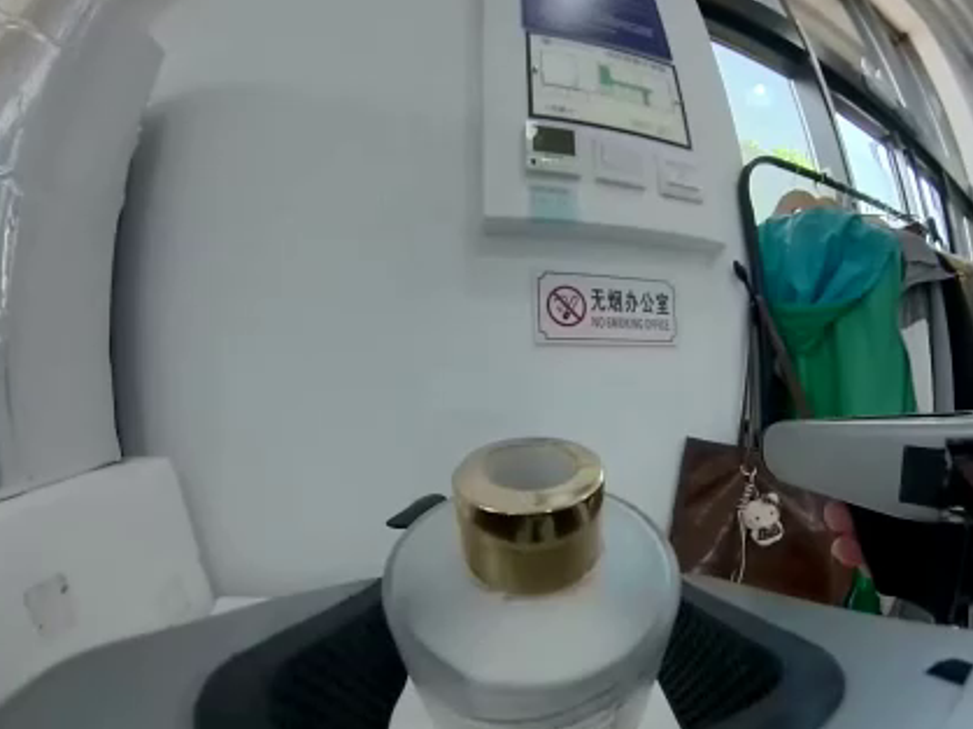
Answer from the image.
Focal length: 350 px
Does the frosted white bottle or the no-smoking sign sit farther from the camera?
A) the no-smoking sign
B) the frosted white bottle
A
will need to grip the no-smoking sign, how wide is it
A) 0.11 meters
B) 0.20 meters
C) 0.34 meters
A
